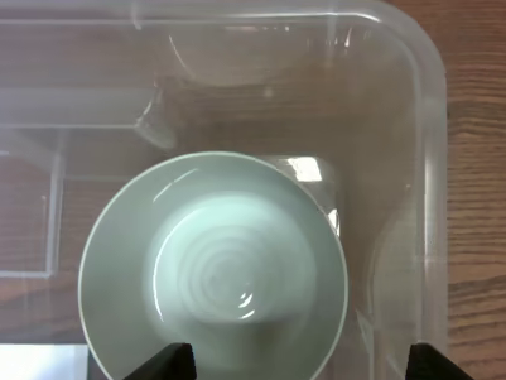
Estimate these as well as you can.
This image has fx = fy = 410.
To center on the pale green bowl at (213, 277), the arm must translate left.
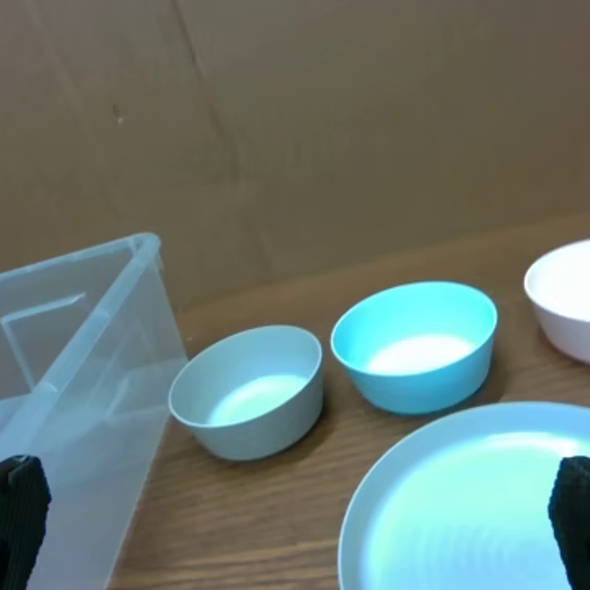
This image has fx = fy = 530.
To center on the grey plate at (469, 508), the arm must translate right.
